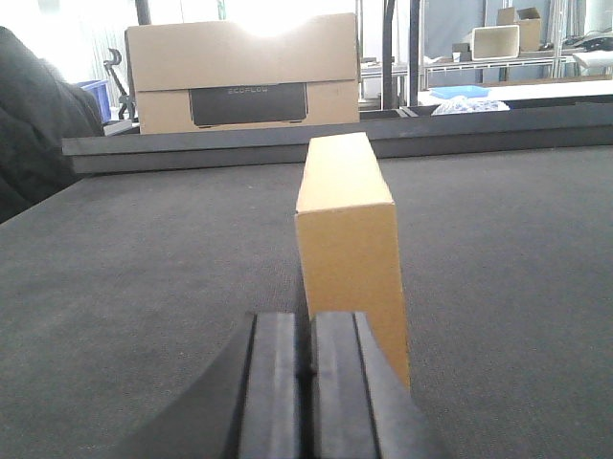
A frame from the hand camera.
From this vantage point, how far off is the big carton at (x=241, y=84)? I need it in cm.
97.2

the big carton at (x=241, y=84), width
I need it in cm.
20.0

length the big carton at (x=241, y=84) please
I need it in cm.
45.8

